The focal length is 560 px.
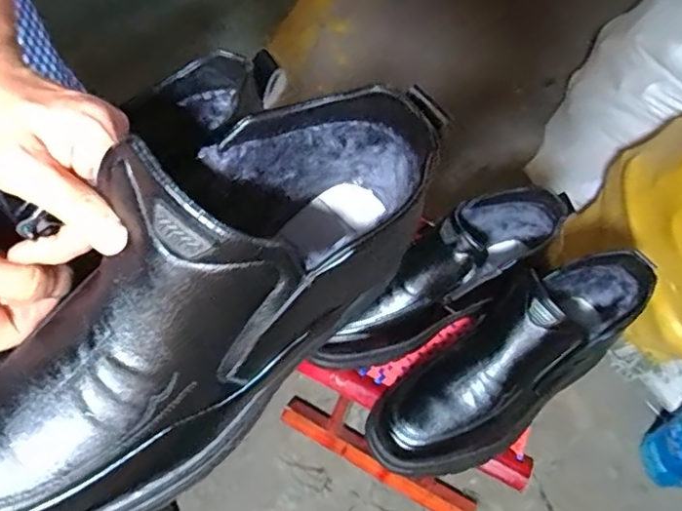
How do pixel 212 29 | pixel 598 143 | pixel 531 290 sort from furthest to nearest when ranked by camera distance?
pixel 212 29
pixel 598 143
pixel 531 290

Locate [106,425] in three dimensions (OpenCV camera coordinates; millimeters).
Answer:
(-108, 79, 261)

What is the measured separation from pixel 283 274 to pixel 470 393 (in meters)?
0.33

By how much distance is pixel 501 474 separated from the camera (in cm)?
57.0

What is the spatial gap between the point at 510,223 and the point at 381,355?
0.673ft

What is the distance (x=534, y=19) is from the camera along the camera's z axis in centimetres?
185.3

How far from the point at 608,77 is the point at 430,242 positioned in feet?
2.35

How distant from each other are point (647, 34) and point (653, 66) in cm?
6.0

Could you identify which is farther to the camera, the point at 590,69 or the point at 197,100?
the point at 590,69

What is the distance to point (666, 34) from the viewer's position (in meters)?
0.94

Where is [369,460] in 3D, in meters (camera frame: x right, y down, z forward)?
(0.042, 0.306, 0.838)

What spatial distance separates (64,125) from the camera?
0.24 metres

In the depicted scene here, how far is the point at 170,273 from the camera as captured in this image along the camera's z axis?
0.776 feet

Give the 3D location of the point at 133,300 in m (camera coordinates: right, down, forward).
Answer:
(-0.091, 0.020, 0.246)

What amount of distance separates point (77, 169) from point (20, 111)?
3.2 cm

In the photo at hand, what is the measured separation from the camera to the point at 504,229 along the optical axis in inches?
25.01

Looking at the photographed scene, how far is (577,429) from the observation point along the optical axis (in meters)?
0.89

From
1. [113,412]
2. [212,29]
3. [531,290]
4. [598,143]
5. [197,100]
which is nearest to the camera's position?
[113,412]

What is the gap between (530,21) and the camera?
1854 millimetres

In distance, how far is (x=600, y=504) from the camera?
0.84 meters

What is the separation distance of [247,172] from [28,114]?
97mm

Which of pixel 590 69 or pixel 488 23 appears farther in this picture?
pixel 488 23

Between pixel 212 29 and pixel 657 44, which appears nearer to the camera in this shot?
pixel 657 44
